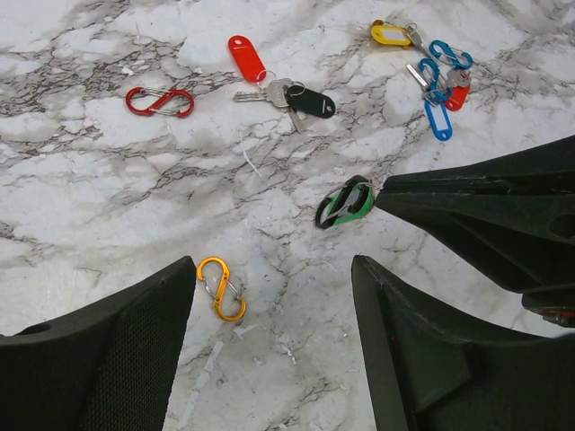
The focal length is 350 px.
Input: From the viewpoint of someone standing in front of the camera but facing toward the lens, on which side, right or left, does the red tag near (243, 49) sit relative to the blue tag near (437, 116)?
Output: right
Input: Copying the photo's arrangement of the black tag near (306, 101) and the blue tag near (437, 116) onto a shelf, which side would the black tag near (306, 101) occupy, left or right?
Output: left
